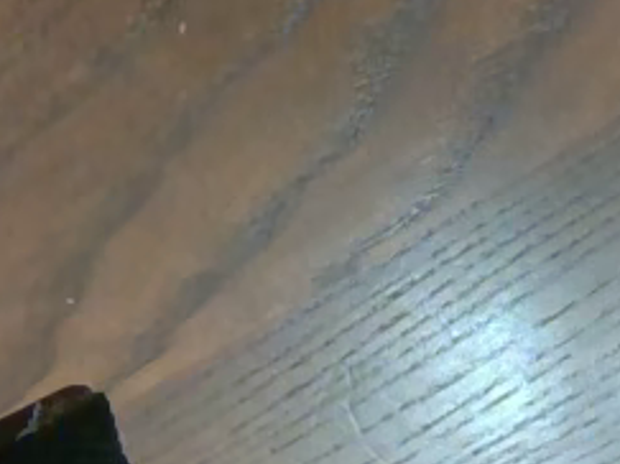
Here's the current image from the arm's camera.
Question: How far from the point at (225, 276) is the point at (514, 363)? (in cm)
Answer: 6.6cm

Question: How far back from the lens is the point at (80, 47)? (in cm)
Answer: 17.6cm

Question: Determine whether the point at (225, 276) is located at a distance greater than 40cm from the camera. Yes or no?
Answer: No

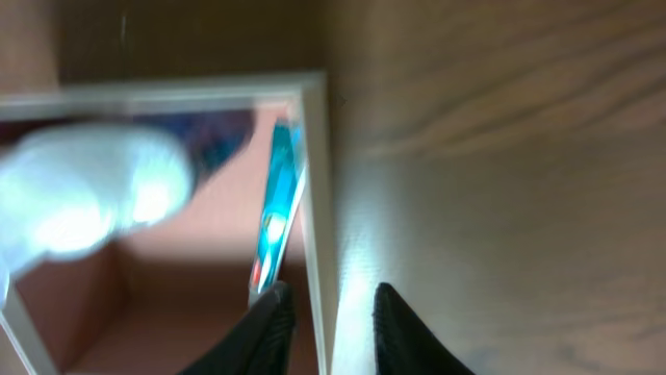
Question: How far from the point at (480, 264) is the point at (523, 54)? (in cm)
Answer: 15.0cm

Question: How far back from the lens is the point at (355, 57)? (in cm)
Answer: 21.0cm

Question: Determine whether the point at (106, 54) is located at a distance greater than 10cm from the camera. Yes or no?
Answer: Yes

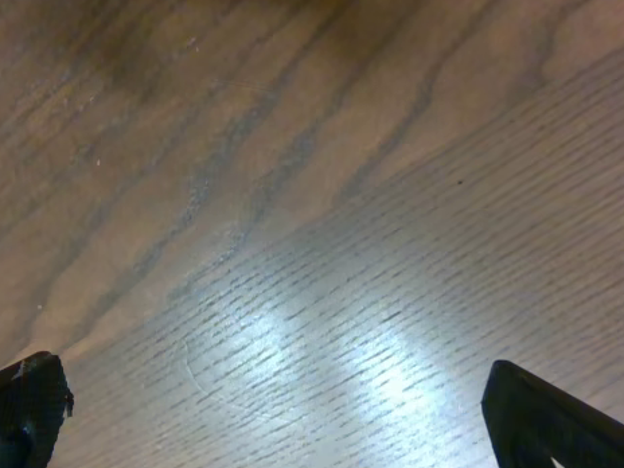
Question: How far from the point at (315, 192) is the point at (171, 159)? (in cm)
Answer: 5.4cm

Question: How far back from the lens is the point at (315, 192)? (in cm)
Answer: 16.2cm

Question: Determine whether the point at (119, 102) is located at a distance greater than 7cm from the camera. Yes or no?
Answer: Yes

